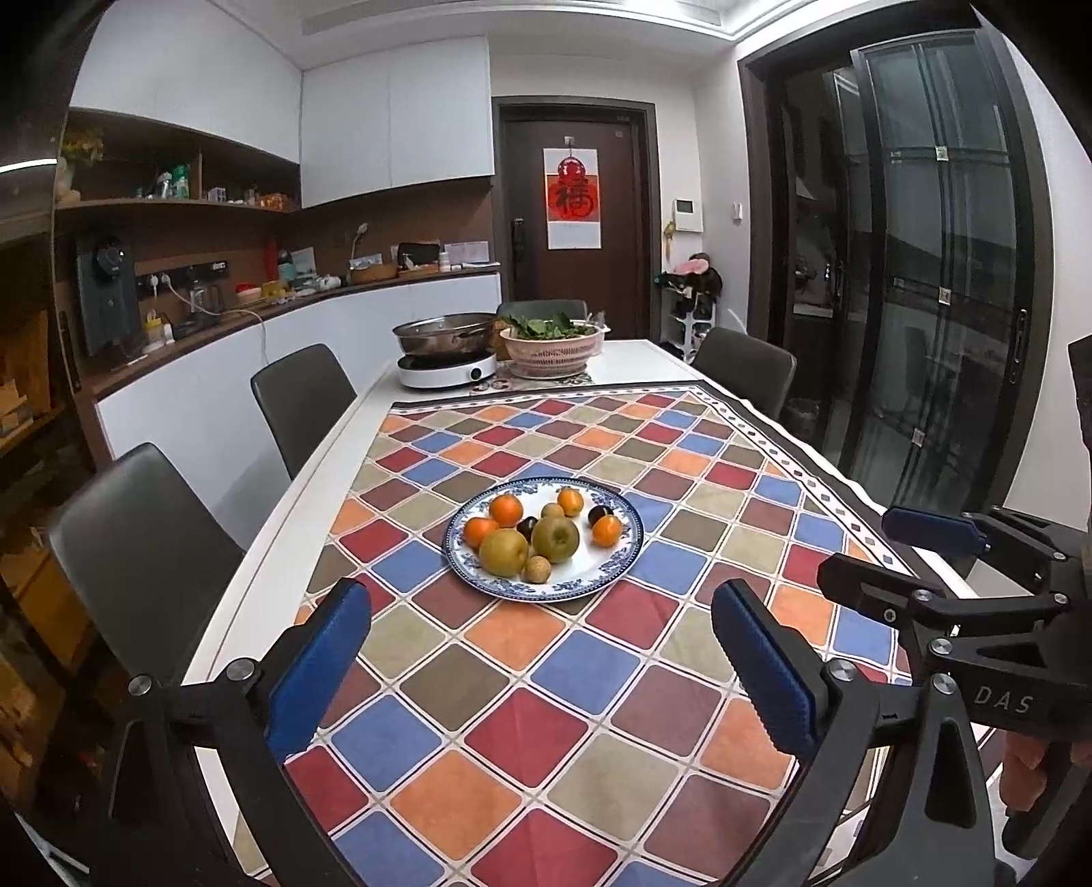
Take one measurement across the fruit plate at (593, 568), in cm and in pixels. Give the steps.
True size ≈ 21.9 cm
Edges: (443, 540), (643, 540)
Size in the image = 643 - 443 = 200 px
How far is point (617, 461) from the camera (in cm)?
62.3
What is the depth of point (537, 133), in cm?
197.0
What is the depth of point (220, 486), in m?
0.95
